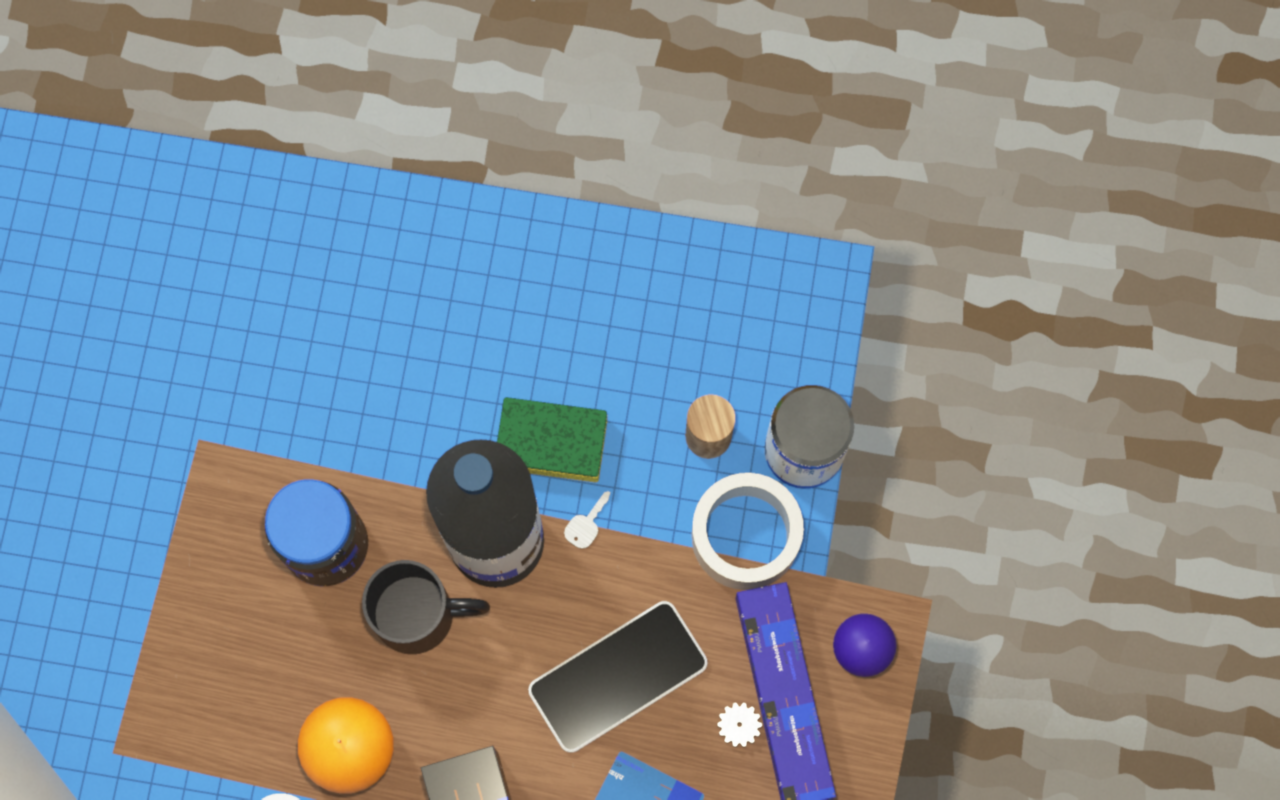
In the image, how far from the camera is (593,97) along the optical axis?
316.8 cm

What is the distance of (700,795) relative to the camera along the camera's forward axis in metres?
2.026

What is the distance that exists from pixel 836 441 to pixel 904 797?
1.081 meters

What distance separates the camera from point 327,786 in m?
1.974

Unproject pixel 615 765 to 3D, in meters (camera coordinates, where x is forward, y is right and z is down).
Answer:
(2.032, -0.022, 0.329)

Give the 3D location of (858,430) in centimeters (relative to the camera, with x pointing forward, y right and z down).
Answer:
(305.7, 29.6, 4.1)

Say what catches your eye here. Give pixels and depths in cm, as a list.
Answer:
- can [808, 436]: 199.1 cm
- jar [316, 532]: 195.7 cm

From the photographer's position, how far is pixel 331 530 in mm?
1958

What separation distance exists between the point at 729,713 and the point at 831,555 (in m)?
1.003

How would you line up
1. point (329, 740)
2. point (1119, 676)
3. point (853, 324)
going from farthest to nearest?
point (1119, 676) → point (853, 324) → point (329, 740)

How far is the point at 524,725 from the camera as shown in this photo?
6.695 ft

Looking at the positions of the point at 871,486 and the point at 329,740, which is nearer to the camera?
the point at 329,740

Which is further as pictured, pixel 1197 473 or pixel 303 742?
pixel 1197 473

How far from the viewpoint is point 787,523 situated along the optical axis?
2058 mm

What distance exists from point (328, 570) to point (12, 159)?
531 millimetres

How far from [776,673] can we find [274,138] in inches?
56.62

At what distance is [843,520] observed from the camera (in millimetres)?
3028

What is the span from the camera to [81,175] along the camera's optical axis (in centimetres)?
216.2
